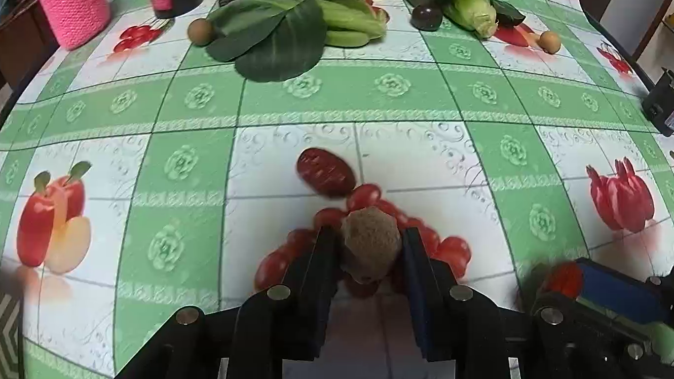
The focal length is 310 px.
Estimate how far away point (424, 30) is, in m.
0.245
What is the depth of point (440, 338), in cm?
6.8
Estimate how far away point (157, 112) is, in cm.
16.2
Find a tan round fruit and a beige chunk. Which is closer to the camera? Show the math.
Tan round fruit: pixel (550, 43), depth ≈ 25.6 cm
Beige chunk: pixel (372, 239), depth ≈ 11.2 cm
Comparison: 11.2 < 25.6
Closer to the camera: beige chunk
